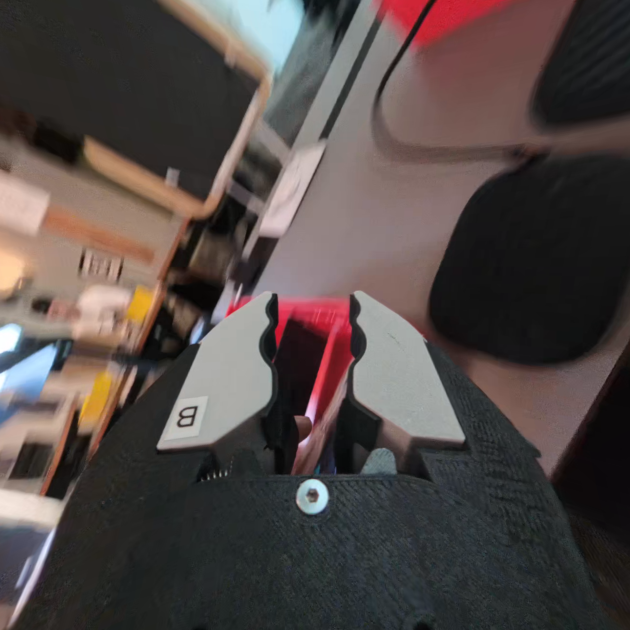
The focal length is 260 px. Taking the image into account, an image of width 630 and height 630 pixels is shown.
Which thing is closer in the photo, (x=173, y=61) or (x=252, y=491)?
(x=252, y=491)

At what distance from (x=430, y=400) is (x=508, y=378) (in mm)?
189

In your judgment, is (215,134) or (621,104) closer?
(621,104)

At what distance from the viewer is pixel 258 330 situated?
9.9 cm

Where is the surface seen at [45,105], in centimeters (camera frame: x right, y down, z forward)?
(-44.9, -34.9, 44.1)

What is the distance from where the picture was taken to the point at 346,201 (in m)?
0.464

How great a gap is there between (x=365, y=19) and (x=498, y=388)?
0.936 m

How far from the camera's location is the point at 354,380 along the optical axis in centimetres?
7.8

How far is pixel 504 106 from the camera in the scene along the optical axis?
296 millimetres

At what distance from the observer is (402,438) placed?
6.3cm

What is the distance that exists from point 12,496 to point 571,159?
110.3cm

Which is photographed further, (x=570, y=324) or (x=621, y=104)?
(x=621, y=104)

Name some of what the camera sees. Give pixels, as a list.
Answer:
- black cable [379, 100]

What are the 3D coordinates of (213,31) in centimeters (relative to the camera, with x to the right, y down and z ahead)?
(-18.7, -52.2, 48.6)

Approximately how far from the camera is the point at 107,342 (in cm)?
173.3

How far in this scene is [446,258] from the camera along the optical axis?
264 millimetres

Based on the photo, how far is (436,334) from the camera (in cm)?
26.5

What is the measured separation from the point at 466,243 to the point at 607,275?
0.102 meters
